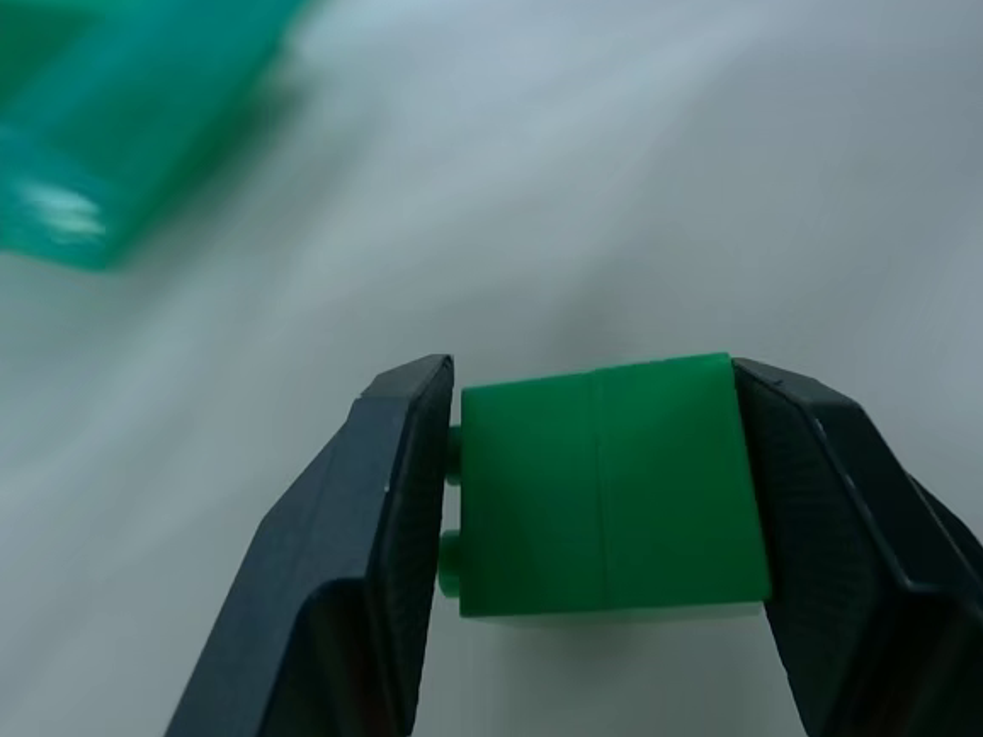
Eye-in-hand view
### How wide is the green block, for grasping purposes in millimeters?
approx. 37 millimetres

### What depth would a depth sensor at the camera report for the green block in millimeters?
approx. 83 millimetres

